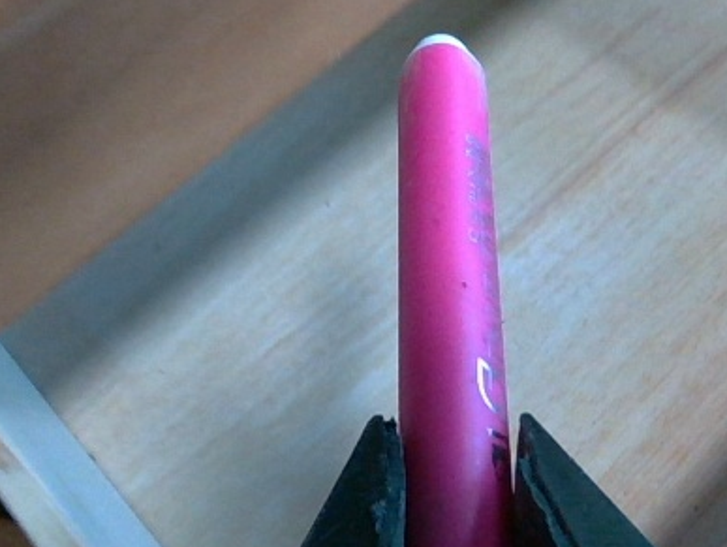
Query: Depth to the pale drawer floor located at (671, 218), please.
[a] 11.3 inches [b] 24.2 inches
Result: a
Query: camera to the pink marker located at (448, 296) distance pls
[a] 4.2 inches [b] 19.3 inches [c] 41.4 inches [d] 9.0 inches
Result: a
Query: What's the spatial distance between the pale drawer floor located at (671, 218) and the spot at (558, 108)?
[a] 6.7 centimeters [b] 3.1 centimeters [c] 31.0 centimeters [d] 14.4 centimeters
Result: a
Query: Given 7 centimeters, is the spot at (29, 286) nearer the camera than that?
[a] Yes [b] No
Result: b
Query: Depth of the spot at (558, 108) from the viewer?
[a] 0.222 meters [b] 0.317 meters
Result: b
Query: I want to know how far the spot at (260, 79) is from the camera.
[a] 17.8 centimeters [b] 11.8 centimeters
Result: a
